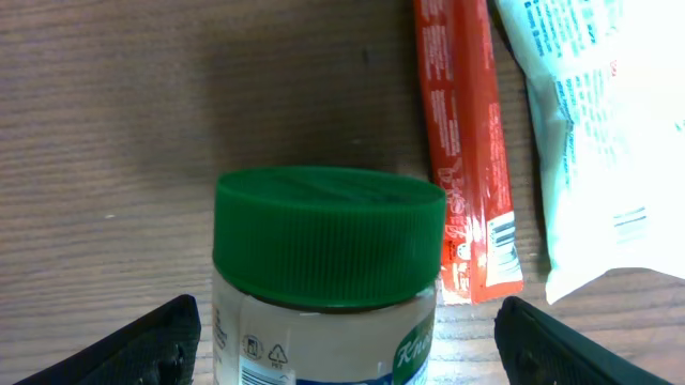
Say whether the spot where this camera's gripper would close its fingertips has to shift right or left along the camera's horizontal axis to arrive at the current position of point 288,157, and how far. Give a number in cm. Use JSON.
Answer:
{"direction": "left", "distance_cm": 2.1}

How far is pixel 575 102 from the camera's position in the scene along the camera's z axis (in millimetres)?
108

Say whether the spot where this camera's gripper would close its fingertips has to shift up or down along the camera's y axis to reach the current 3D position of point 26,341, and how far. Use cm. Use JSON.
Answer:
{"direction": "down", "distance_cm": 2.9}

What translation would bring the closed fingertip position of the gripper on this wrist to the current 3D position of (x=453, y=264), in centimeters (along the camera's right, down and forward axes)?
(4.3, -0.6, 4.0)

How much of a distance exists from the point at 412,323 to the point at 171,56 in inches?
4.74

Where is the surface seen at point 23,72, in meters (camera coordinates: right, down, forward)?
(-0.116, -0.044, 0.124)

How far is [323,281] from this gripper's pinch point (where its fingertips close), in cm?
2.7

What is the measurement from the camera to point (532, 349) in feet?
0.256

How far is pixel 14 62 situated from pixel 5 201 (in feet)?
0.173

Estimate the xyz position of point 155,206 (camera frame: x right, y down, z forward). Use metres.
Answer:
(-0.074, 0.005, 0.136)

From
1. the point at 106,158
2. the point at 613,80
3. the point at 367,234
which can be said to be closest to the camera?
the point at 367,234

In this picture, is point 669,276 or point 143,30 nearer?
point 143,30

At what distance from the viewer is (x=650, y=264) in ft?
0.434

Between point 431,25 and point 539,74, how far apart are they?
38mm

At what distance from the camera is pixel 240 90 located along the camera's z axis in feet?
0.420

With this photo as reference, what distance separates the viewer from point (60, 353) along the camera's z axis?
0.483 ft

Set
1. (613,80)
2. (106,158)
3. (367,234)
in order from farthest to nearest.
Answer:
(106,158), (613,80), (367,234)

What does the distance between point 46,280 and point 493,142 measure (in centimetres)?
18.2

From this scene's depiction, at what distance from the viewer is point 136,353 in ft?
0.223

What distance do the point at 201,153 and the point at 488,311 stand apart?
0.443ft

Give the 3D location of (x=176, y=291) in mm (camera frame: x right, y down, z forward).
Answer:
(-70, 41, 143)

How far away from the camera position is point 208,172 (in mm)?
134

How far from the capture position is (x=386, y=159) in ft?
0.443

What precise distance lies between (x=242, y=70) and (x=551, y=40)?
102 millimetres

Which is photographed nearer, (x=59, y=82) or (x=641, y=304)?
(x=59, y=82)

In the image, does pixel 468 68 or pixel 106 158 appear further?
pixel 106 158

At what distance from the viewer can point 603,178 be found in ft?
0.374
